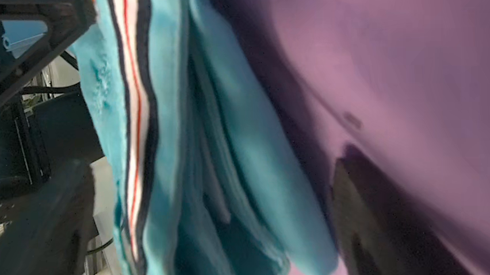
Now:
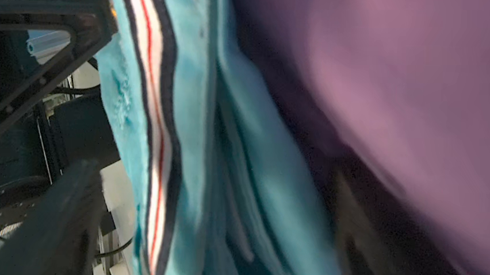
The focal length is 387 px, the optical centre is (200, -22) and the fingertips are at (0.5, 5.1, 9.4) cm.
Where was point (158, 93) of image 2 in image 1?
[134, 53]
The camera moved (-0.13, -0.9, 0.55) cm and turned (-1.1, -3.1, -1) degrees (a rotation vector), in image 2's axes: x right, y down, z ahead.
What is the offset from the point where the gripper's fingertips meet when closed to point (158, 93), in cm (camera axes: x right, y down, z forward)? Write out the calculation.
Same point in image 1: (134, 53)
Lens distortion: small
Corrected for the turn = (134, 53) rotated by (1.1, 3.1, 1) degrees = (154, 44)
Shift in y = 44 - 93 = -49 px
Pixels from centre = 44 - (-22) = 66 px
Depth = (focal length · move down - pixels from centre · move ahead) / shift = (387 · (-0.9) - 66 · 0.55) / (-49) = (-348.3 - 36.3) / (-49) = -384.6 / (-49) = 7.8 cm
Right of the camera = (x - centre x) · depth / focal length = (158 - 200) · 7.8 / 387 = -0.8 cm
Down from the camera = (y - centre y) · depth / focal length = (93 - (-22)) · 7.8 / 387 = 2.3 cm
From the fingertips = (right, down, depth) - fingertips = (-0.8, 2.3, 7.8) - (0.5, 5.1, 9.4) = (-1.3, -2.8, -1.6) cm
Would closing now pinch that exact spot? no
